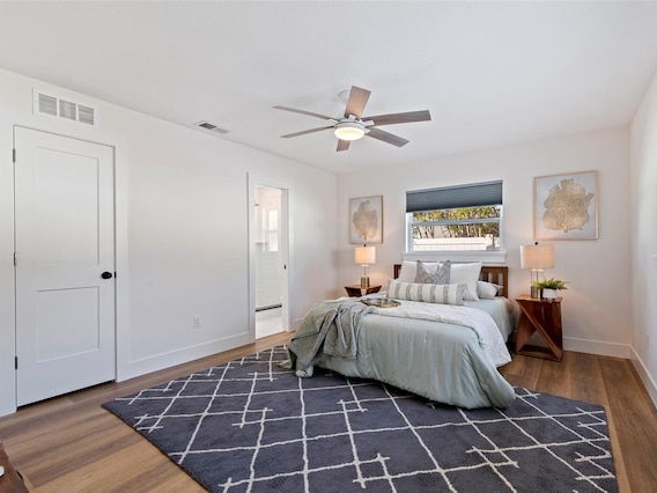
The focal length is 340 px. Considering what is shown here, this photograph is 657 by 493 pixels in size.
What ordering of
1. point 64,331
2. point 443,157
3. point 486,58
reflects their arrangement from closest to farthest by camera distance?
point 486,58 → point 64,331 → point 443,157

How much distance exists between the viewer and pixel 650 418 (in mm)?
2245

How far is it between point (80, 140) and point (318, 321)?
103 inches

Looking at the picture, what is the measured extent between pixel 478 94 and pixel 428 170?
2.13 meters

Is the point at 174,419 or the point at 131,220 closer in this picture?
the point at 174,419

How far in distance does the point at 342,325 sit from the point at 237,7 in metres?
2.46

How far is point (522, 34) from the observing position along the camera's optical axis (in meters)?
2.02

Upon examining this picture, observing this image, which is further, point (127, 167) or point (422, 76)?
point (127, 167)

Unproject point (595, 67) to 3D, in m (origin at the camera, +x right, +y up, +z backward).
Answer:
(1.94, 1.30, -2.38)

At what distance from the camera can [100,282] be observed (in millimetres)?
3151

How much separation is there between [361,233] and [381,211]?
1.60ft

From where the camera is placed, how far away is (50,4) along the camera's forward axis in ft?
6.35

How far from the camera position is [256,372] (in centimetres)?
334

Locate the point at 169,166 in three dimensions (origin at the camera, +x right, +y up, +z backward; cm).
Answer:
(-166, 84, -364)

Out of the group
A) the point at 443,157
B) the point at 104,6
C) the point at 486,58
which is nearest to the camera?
the point at 104,6

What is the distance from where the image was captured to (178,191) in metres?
3.71

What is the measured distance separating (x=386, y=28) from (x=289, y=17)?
572mm

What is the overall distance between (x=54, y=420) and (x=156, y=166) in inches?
90.8

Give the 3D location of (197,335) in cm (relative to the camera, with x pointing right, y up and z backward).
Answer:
(-146, -99, -386)

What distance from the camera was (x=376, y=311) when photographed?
3.19 m

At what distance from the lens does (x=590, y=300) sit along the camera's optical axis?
12.1ft

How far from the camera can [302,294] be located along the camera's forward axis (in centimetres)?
520

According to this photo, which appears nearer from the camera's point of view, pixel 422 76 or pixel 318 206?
pixel 422 76
